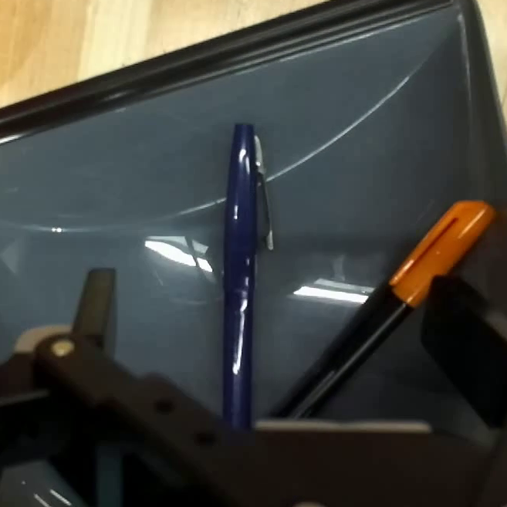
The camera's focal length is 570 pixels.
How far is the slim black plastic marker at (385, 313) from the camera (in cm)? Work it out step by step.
Actual size ≈ 1.3 cm
Endpoints: (369, 299), (398, 325)
Size in the image = √((398 - 369)² + (325 - 299)²) = 39 px
Depth = focal length · actual size / size in the image = 570 · 1.3 / 39 = 19.0 cm
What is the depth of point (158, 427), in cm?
8.4
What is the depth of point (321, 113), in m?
0.21
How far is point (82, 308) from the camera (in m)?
0.13
